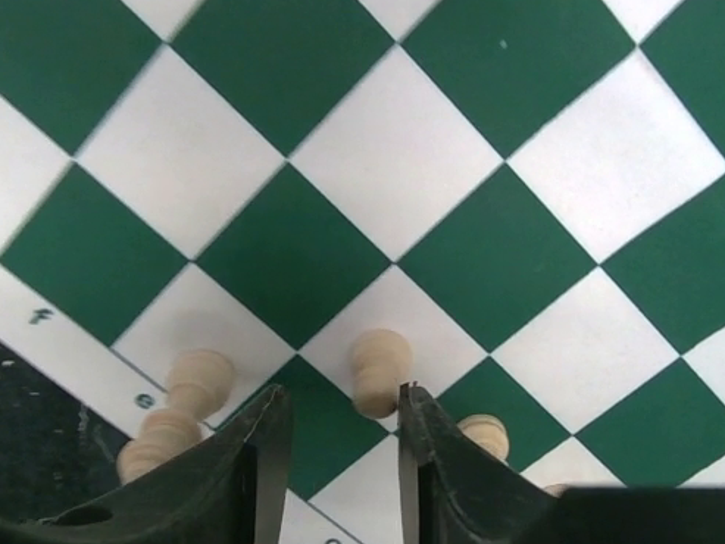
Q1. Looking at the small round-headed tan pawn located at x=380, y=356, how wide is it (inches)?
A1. I'd say 0.6 in.

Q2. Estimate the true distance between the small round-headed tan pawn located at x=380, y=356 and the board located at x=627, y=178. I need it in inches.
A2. Roughly 3.0 in.

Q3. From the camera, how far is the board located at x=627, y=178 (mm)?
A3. 153 mm, roughly.

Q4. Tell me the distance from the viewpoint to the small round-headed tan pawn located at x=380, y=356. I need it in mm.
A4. 168 mm.

